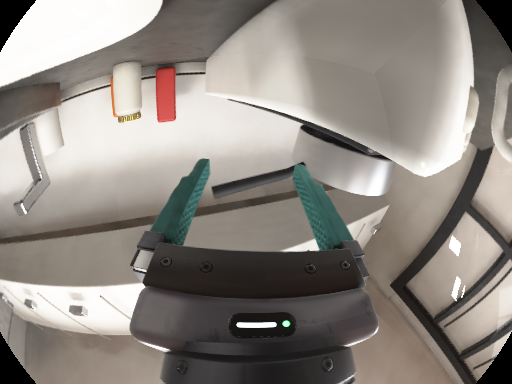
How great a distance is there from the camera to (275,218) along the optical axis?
35.62 inches

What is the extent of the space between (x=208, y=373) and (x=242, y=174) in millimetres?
957

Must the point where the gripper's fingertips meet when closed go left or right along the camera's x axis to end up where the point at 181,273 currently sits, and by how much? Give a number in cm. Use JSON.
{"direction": "left", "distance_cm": 2.1}

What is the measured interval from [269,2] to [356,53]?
0.471 feet

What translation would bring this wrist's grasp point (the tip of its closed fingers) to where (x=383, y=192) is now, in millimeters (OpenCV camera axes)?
(264, 23, 127)

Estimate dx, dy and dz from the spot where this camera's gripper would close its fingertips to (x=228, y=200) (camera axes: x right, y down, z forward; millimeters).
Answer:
(-158, 72, 857)

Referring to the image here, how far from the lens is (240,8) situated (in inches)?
4.92

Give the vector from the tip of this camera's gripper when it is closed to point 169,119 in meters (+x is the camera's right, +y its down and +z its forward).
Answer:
(-0.298, -0.231, 0.360)

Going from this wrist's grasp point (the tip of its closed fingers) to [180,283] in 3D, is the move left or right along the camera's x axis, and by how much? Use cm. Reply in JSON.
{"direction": "left", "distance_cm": 2.1}

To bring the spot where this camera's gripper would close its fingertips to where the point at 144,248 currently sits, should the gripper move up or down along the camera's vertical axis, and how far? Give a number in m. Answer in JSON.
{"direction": "down", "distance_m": 0.048}

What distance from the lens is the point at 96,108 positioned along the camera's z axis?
46.8 cm

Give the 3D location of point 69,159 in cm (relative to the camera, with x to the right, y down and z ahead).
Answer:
(-90.2, -15.7, 49.3)

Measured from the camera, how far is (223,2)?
0.109 metres

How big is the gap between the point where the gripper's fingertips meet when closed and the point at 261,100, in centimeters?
7.4

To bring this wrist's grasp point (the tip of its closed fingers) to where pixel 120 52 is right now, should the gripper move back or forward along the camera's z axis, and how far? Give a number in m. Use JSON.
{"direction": "forward", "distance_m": 0.039}

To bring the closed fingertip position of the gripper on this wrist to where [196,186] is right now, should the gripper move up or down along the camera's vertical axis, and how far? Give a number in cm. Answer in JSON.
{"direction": "down", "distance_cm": 1.8}

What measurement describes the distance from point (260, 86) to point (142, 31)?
0.731ft

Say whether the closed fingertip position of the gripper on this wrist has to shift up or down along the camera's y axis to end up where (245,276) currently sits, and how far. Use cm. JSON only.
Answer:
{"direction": "down", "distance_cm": 5.0}

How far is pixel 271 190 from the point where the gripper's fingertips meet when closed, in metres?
0.956

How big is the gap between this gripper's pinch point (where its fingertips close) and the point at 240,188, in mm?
134
